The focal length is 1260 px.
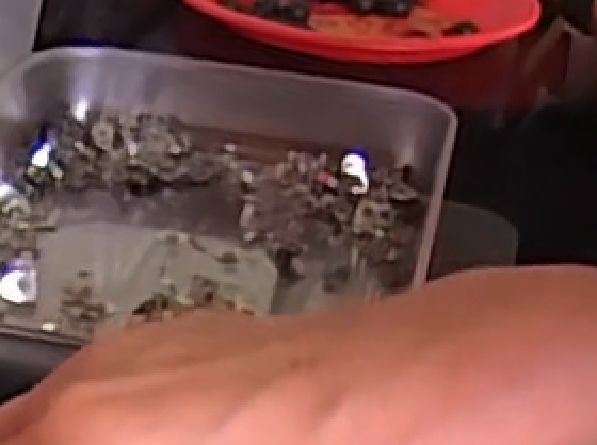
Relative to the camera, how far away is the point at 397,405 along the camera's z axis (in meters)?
0.258

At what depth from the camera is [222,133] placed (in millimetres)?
583

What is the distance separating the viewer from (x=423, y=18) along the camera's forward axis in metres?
0.834

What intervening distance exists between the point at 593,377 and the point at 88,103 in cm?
37.6

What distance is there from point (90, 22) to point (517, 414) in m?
0.536

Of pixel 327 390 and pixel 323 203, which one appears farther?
pixel 323 203

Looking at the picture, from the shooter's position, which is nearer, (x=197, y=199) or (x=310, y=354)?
(x=310, y=354)

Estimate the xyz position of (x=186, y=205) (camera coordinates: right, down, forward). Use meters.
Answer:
(-0.051, -0.008, 0.572)

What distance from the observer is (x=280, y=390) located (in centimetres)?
26.0

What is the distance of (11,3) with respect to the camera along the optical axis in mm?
590

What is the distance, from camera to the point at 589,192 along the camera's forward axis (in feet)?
3.520

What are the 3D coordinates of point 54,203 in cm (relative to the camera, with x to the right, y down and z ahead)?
(-10.6, -0.8, 55.0)

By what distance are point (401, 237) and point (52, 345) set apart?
0.682 ft

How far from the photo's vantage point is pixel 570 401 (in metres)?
0.262

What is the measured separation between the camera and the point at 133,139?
1.906 feet

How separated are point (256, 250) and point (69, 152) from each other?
4.17 inches

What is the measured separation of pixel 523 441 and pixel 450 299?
0.128 feet

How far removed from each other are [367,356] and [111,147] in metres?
0.331

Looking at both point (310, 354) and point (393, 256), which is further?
point (393, 256)

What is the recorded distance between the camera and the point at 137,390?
0.256 meters

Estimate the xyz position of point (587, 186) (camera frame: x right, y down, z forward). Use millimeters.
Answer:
(247, -31, 1069)
